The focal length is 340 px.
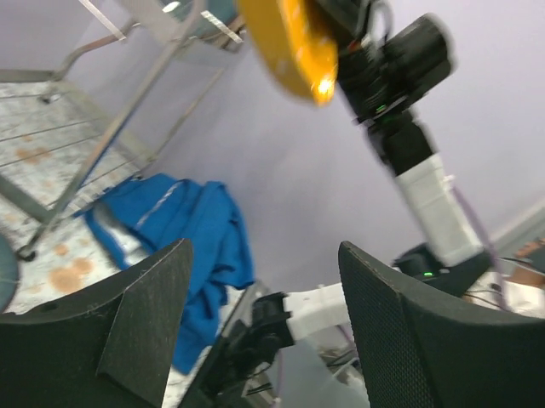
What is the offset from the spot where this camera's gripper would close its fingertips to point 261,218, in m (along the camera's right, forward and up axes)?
(-0.010, 0.679, -0.009)

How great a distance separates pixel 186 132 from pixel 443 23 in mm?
592

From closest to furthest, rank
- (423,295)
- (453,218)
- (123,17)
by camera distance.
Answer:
(423,295) → (453,218) → (123,17)

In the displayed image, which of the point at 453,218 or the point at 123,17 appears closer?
the point at 453,218

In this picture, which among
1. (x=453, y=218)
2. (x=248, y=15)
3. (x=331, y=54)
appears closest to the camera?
(x=248, y=15)

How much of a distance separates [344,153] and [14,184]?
0.608m

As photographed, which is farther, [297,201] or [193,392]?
[297,201]

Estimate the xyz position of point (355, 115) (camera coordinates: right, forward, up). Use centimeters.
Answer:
(11.0, 41.0, 11.3)

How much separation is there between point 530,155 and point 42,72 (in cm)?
102.6

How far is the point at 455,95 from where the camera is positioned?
0.681m

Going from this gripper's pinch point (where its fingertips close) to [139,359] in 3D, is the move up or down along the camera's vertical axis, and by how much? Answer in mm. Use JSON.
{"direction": "down", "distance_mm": 24}

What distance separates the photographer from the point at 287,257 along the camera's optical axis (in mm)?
846

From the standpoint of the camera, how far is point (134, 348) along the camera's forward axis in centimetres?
8.9

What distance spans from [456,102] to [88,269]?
0.758m

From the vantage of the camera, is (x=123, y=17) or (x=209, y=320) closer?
(x=209, y=320)

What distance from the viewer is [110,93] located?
821 millimetres

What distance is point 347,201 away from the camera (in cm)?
78.3

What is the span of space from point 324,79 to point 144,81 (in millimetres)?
222

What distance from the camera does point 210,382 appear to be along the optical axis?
0.522 m

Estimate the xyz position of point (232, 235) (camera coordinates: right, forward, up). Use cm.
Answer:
(-6.8, 67.3, -5.8)

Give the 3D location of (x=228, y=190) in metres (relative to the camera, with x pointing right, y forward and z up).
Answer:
(-0.091, 0.822, 0.040)

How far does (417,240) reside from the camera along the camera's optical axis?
780mm

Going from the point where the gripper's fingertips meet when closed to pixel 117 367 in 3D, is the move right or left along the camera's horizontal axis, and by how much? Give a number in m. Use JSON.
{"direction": "left", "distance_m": 0.034}

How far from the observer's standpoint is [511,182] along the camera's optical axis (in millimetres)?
701

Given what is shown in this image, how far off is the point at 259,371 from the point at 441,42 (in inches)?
22.35

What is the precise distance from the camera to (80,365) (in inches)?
2.47

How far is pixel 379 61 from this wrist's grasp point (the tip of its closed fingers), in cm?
29.9
